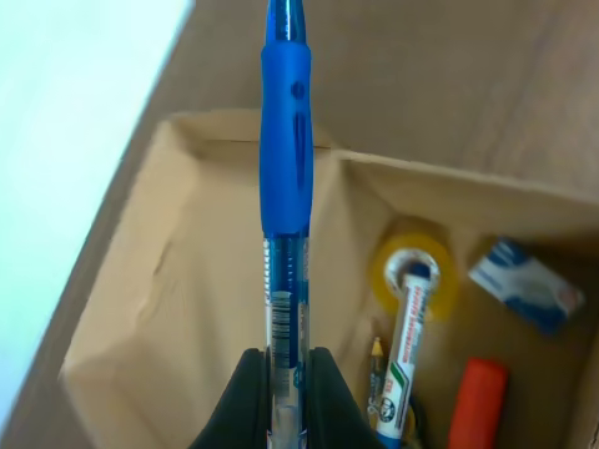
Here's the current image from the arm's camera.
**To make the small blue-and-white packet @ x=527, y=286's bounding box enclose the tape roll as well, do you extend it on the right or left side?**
left

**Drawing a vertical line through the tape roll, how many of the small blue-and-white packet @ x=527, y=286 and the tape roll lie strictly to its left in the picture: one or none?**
none

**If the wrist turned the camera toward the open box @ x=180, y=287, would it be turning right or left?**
left

